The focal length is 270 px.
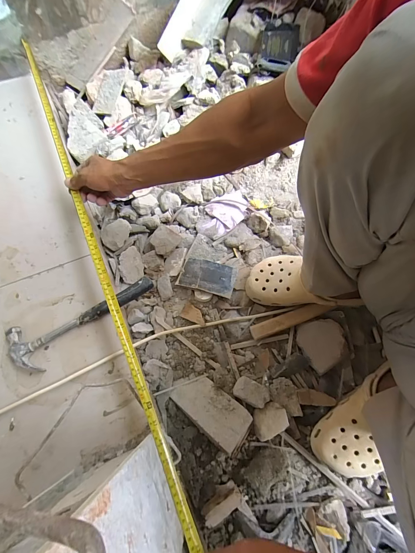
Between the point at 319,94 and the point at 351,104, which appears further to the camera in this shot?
the point at 319,94

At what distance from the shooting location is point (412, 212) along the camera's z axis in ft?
0.612

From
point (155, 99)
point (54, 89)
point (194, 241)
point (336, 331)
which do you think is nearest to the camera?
point (336, 331)

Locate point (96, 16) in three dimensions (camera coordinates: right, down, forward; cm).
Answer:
(-28.7, -67.4, 70.6)

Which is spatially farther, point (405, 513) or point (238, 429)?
point (238, 429)

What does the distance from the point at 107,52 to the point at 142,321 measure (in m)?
0.790

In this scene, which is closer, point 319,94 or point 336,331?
point 319,94

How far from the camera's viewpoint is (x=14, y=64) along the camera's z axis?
0.729 meters

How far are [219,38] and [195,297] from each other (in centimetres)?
77.9

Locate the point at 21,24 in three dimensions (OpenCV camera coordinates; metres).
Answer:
(-0.454, -0.616, 0.667)

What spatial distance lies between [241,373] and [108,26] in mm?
953

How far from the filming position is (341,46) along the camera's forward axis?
229mm

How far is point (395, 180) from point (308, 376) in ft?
1.539

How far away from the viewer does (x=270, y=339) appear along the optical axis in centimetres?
56.4

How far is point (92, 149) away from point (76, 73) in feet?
0.963

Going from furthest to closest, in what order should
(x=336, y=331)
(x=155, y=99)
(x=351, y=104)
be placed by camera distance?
(x=155, y=99) → (x=336, y=331) → (x=351, y=104)

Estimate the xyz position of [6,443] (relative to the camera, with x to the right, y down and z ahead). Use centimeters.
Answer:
(-32.8, 27.3, 44.5)

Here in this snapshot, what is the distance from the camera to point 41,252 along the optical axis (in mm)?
564

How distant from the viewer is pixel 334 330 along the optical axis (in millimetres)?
533

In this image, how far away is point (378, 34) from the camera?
0.157 metres

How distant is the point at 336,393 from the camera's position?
1.735 feet

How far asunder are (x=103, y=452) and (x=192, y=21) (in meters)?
0.990

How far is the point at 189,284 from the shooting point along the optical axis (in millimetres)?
583
